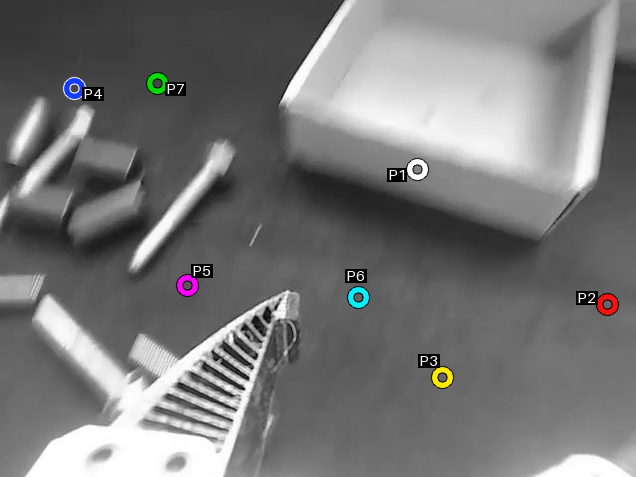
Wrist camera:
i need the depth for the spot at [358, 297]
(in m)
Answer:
0.23 metres
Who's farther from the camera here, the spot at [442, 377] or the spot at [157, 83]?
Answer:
The spot at [157, 83]
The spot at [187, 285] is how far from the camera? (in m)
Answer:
0.24 metres
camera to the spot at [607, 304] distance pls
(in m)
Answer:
0.22 metres
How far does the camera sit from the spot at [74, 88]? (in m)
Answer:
0.34 metres
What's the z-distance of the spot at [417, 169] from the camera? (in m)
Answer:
0.24 metres
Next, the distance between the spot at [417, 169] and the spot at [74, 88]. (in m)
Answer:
0.27 metres
